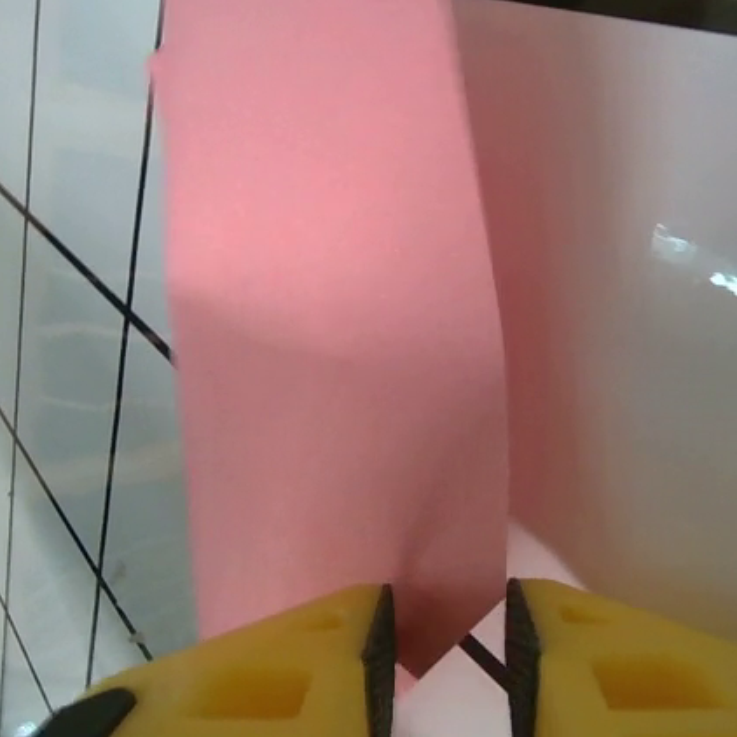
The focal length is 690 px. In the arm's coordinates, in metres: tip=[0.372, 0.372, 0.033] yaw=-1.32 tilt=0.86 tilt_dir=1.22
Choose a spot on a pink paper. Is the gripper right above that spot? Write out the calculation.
Pink paper: at (337, 337)
Where the gripper would land: (481, 605)
Offset right in the picture ≈ -0.028 m
Offset up in the picture ≈ 0.039 m
Picture right, in the arm's axes = (cos(yaw), sin(yaw)) = (cos(-1.32), sin(-1.32)) = (0.248, -0.969)
Picture up, in the arm's axes = (-sin(yaw), cos(yaw)) = (0.969, 0.248)
Move = offset right × picture right + offset up × picture up = -0.028 × (0.248, -0.969) + 0.039 × (0.969, 0.248) = (0.031, 0.037) m
New position = tip + move = (0.372, 0.372) + (0.031, 0.037) = (0.403, 0.409) m
Distance to move = √(0.031² + 0.037²) = 0.048 m
Lined up (within 0.02 m)? 0.048 ≥ 0.02, so no
